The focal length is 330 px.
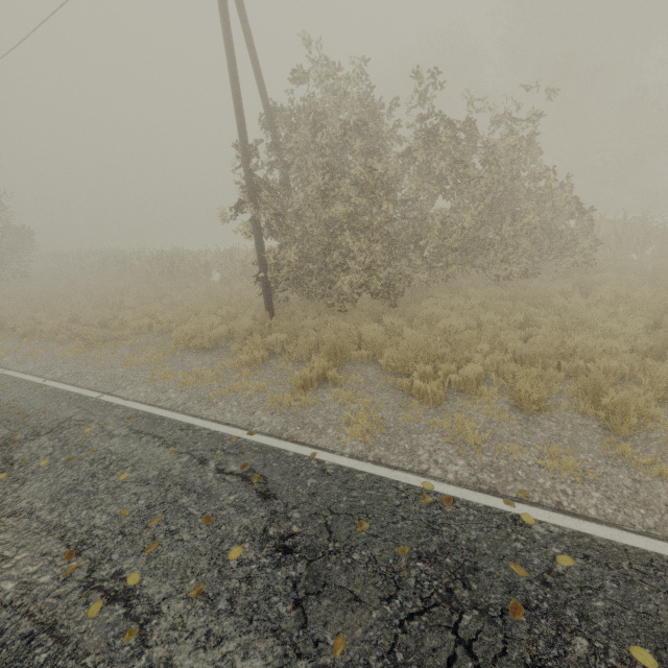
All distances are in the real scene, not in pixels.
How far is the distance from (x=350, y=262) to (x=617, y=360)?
6263 mm

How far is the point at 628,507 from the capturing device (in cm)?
375

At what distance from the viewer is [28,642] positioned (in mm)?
2934

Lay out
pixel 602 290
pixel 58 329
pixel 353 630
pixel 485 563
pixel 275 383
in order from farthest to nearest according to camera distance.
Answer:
pixel 58 329
pixel 602 290
pixel 275 383
pixel 485 563
pixel 353 630

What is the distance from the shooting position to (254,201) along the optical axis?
31.0ft

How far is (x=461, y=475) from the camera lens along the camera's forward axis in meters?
4.40

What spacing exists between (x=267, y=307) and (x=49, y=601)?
8.00 meters

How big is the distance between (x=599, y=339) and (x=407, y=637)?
6.50 metres

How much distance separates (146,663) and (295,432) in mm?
3175

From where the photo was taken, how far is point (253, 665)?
262 centimetres

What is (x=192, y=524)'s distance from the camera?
154 inches

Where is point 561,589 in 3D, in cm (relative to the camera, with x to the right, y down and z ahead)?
(199, 224, 293)

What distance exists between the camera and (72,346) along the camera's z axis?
1048 cm

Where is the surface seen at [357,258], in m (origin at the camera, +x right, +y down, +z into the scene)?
(0.64, -2.05, 9.05)

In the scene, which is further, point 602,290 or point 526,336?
point 602,290

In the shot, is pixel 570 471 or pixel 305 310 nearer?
pixel 570 471

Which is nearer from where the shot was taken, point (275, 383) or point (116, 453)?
point (116, 453)

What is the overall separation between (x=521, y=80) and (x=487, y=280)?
1094 inches

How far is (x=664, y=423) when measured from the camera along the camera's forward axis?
16.2 feet

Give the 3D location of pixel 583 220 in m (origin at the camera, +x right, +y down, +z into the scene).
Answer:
(7.98, -3.62, 10.66)

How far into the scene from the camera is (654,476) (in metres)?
4.11

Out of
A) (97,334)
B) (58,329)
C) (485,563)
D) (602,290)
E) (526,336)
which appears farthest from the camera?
(58,329)

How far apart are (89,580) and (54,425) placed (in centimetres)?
404
